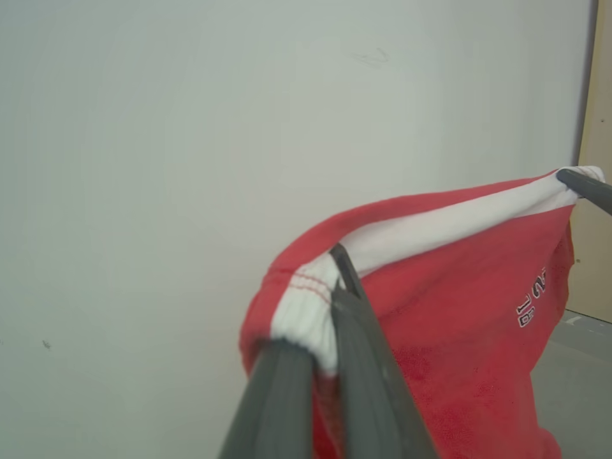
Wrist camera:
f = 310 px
which nearer the surface at (312, 44) or the surface at (175, 206) = surface at (175, 206)
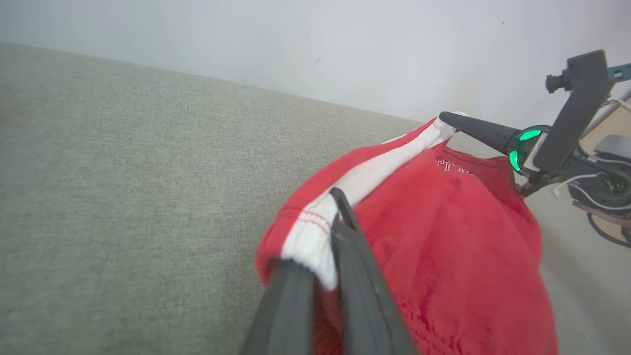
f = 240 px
which nearer the surface at (236, 77) or the surface at (166, 27) = surface at (166, 27)
